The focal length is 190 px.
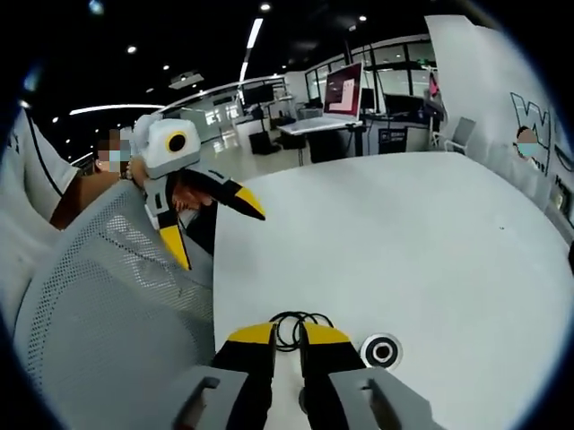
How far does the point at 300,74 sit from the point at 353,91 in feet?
14.820

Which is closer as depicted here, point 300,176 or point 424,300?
point 424,300

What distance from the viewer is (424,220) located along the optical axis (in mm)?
286

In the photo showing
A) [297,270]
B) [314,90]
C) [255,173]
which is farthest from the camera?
[314,90]

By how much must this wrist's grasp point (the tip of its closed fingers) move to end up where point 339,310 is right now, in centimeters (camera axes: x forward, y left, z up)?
(6.7, -5.2, -3.0)

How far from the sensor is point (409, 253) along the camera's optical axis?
238mm

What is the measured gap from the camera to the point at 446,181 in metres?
0.400

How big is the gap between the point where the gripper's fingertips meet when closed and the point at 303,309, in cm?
8.2

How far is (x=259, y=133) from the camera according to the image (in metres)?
2.946

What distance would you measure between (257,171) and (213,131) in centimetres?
259.7

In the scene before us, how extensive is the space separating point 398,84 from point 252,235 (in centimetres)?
367.8

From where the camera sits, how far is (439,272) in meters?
0.199

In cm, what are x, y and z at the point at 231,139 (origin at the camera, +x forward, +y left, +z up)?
(407.9, 137.4, 214.2)

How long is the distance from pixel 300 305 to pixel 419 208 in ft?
0.999

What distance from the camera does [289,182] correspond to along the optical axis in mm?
472

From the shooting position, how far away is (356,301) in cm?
19.8

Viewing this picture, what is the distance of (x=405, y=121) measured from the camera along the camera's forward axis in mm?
1544

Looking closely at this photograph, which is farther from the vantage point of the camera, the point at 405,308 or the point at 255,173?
the point at 255,173

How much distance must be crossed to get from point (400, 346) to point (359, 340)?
0.147 feet

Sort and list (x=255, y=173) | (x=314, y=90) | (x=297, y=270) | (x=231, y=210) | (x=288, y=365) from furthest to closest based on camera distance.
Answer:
(x=314, y=90) → (x=255, y=173) → (x=231, y=210) → (x=297, y=270) → (x=288, y=365)

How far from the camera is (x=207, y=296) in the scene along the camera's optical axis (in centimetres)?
24.5

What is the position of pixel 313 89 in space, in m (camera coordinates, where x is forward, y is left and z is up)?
(3.727, -0.605, 3.418)

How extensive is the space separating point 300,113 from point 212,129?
2188mm

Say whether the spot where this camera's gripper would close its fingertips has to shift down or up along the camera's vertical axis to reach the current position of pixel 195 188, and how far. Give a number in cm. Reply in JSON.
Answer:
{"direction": "up", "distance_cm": 11.6}

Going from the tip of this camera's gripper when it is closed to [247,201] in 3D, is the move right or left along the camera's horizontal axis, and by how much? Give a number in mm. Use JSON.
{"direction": "left", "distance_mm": 52}

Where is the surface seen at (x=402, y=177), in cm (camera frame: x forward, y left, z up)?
(43.1, -30.4, 13.5)

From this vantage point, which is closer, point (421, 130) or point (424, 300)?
point (424, 300)
